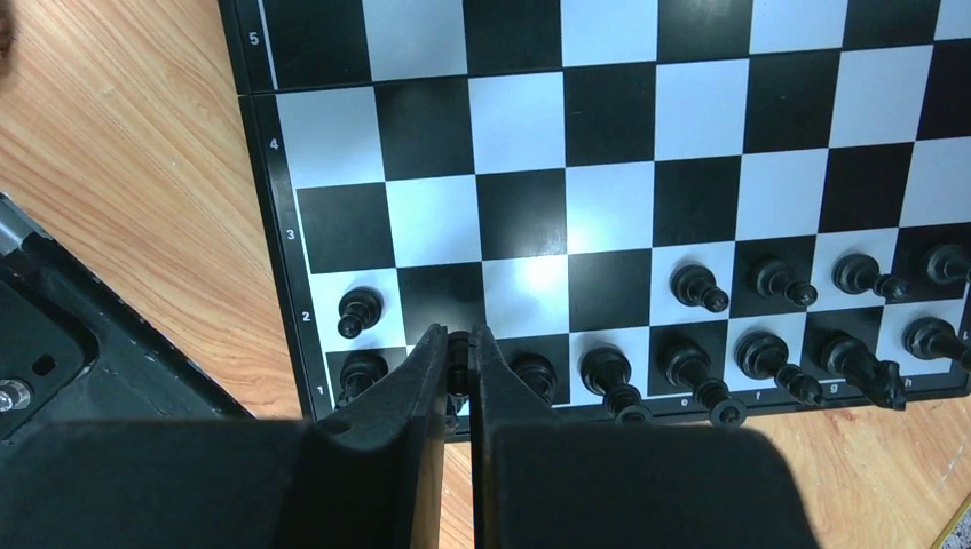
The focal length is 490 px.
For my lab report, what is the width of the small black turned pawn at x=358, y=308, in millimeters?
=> 15 millimeters
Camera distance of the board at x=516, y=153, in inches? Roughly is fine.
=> 7 inches
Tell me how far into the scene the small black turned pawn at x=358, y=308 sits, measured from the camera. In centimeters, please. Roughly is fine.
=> 17 centimeters
